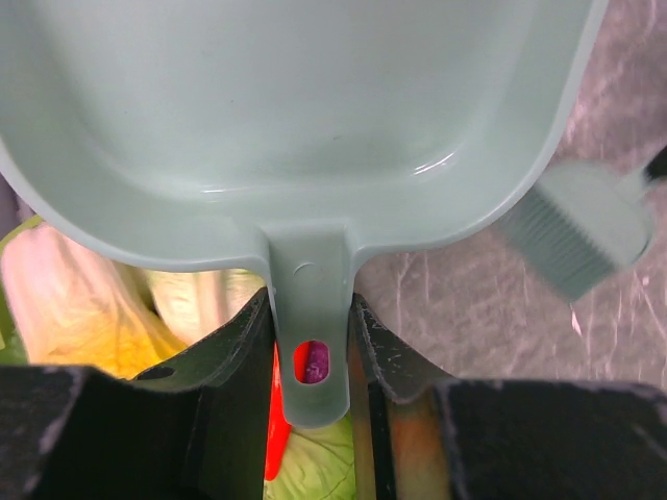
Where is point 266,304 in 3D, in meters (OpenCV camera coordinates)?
(-0.020, 0.016, 0.126)

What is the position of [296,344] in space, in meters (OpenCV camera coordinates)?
(-0.012, 0.031, 0.139)

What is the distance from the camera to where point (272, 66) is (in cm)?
12.2

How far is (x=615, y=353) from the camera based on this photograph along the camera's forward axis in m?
0.42

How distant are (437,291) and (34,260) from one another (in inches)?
13.80

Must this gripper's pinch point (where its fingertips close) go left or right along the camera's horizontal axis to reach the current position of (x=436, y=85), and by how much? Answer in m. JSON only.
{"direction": "right", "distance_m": 0.039}

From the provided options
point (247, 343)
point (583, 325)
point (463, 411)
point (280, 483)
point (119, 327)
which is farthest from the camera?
point (583, 325)

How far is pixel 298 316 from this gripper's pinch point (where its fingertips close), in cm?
1.6

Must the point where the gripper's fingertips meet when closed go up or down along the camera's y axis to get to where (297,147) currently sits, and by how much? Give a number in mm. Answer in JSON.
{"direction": "up", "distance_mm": 53}

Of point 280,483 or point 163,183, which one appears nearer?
point 163,183

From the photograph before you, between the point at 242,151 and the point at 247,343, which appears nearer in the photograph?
the point at 247,343

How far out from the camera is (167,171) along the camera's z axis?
0.14 metres

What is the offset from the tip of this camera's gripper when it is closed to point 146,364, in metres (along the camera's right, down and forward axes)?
(-0.114, 0.054, 0.113)

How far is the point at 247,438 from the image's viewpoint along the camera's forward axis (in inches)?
3.62

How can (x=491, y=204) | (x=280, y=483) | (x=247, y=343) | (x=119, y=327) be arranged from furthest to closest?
(x=280, y=483) → (x=119, y=327) → (x=491, y=204) → (x=247, y=343)

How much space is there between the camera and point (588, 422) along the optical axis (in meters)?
0.03

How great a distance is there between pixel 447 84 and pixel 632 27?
0.46 m

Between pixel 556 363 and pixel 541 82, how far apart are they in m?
0.39

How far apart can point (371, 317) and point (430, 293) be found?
32.3 centimetres

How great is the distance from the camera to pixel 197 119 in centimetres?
12.9

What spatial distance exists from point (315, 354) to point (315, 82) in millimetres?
92

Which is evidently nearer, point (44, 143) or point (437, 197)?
point (44, 143)

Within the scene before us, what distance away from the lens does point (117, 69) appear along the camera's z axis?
11.6 centimetres

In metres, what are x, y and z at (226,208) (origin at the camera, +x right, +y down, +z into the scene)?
(-0.035, -0.014, 0.134)

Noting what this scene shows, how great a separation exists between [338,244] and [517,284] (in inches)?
14.10

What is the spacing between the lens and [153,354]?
26.9cm

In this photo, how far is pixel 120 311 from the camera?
0.28 m
